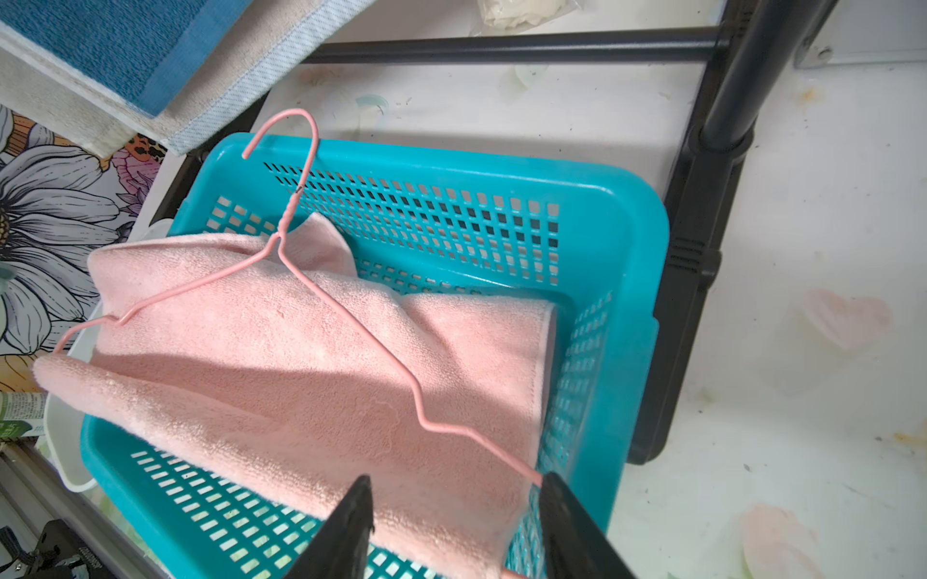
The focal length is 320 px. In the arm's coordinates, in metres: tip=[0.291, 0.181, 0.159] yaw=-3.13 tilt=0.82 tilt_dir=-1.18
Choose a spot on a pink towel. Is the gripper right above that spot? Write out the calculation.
Pink towel: pixel (236, 375)
Going straight down, the gripper lands at: (524, 446)
Gap right in the image ≈ -0.214 m
Gap up in the image ≈ 0.040 m
Image right, in the arm's axes = (cos(yaw), sin(yaw)) = (cos(-3.13), sin(-3.13)) = (-1.000, -0.012)
Image up, in the arm's axes = (-sin(yaw), cos(yaw)) = (0.012, -1.000)
Move = gap right × image right + gap up × image up = -0.214 × (-1.000, -0.012) + 0.040 × (0.012, -1.000) = (0.214, -0.037) m
Target = tip + move = (0.291, 0.181) + (0.214, -0.037) = (0.505, 0.144) m
Length of the move = √(0.214² + (-0.037)²) = 0.217 m
Lined up (within 0.02 m)? 0.217 ≥ 0.02, so no
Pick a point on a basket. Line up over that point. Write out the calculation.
Basket: pixel (449, 222)
Going straight down, the gripper lands at: (524, 446)
Gap right in the image ≈ -0.042 m
Gap up in the image ≈ 0.136 m
Image right, in the arm's axes = (cos(yaw), sin(yaw)) = (cos(-3.13), sin(-3.13)) = (-1.000, -0.012)
Image up, in the arm's axes = (-sin(yaw), cos(yaw)) = (0.012, -1.000)
Move = gap right × image right + gap up × image up = -0.042 × (-1.000, -0.012) + 0.136 × (0.012, -1.000) = (0.044, -0.135) m
Target = tip + move = (0.291, 0.181) + (0.044, -0.135) = (0.335, 0.046) m
Length of the move = √(0.044² + (-0.135)²) = 0.142 m
Lined up already (within 0.02 m)? 0.142 ≥ 0.02, so no
